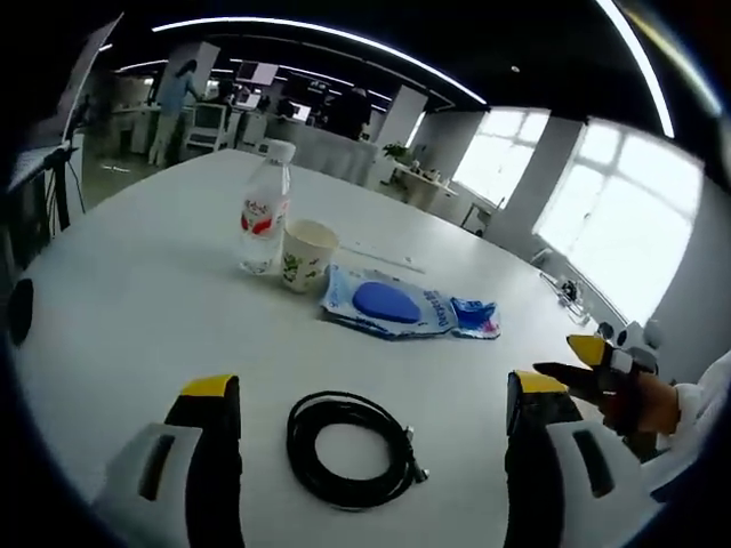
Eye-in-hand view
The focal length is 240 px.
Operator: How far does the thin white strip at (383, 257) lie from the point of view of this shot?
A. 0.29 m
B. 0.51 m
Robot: B
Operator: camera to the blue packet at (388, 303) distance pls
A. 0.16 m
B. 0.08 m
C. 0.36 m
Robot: C
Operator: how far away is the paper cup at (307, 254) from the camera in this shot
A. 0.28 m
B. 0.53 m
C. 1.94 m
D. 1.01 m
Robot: A
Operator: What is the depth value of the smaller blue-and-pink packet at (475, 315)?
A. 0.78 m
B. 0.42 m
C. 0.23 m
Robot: B
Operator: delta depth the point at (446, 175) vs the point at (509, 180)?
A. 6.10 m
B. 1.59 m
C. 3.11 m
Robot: B
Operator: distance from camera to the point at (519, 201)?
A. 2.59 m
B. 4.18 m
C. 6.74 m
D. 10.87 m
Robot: A
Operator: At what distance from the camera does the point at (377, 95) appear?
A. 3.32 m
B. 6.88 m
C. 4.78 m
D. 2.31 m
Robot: C
